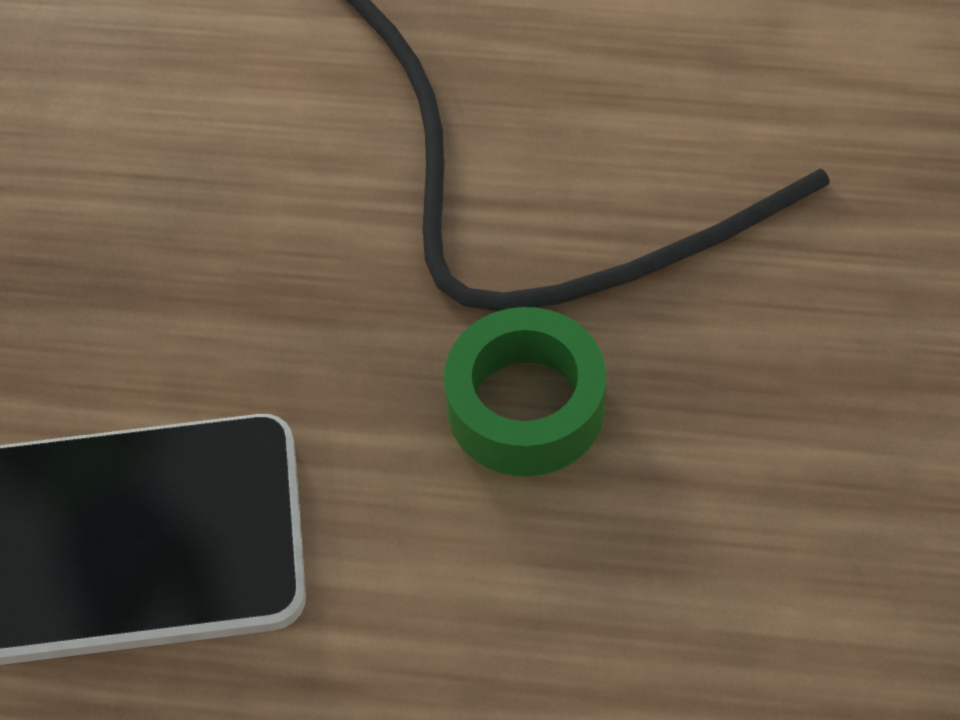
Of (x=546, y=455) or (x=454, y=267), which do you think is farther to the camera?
(x=454, y=267)

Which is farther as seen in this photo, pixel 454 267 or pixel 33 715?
pixel 454 267

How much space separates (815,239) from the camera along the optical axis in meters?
0.581

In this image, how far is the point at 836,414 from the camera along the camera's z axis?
0.546 meters

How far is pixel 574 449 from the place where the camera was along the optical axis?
1.753 feet

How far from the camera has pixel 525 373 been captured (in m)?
0.558

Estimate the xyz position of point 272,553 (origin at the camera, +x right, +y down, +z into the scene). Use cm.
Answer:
(-6.0, 5.6, 51.9)

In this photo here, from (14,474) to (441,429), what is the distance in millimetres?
129

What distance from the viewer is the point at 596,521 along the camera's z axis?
530 millimetres

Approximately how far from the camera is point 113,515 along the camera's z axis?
1.731 feet

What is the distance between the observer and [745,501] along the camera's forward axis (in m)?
0.531

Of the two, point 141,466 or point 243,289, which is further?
point 243,289

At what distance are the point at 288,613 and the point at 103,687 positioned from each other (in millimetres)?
56

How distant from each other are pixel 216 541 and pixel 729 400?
0.162 m

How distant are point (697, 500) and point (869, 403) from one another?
0.064 meters

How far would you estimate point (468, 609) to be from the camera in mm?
516

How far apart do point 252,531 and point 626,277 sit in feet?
0.475

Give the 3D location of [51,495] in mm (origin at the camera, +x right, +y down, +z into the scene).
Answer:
(-128, 40, 532)

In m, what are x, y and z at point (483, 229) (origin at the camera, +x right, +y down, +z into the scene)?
(0.001, -0.043, 0.588)

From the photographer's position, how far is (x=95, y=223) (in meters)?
0.595

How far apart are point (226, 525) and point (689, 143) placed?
20.6 cm
